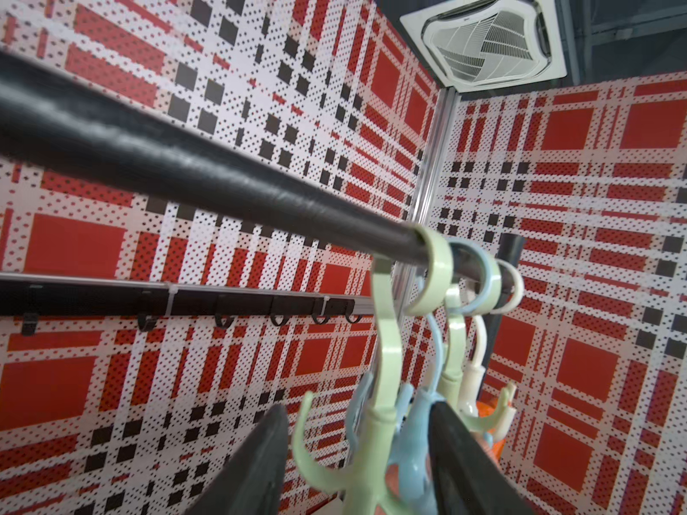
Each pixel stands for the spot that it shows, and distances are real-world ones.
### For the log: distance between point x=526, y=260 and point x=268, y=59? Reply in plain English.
It's about 20.7 inches.

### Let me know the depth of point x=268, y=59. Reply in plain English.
15.0 inches or so.

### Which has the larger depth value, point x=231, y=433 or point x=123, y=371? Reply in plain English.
Point x=231, y=433 is further away.

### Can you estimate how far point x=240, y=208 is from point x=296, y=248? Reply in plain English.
I'd say 16.0 inches.

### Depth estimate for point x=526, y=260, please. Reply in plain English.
I'd say 20.7 inches.

